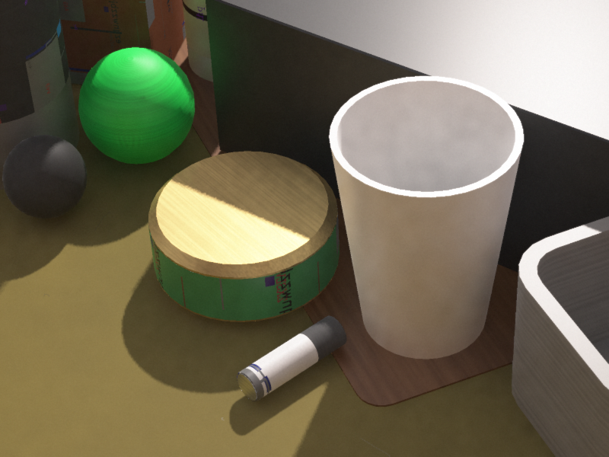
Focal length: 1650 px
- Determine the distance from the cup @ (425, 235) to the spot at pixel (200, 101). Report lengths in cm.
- 23.7 centimeters.
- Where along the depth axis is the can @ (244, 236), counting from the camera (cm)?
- 72.0 centimeters.
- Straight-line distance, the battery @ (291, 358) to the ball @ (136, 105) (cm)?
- 15.9 centimeters.
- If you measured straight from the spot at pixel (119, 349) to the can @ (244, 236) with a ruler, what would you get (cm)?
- 7.4 centimeters.
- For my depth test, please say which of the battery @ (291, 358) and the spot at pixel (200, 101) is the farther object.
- The spot at pixel (200, 101).
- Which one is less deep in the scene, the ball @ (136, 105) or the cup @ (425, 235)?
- The cup.
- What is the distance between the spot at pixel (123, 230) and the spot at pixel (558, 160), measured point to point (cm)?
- 21.4 centimeters.
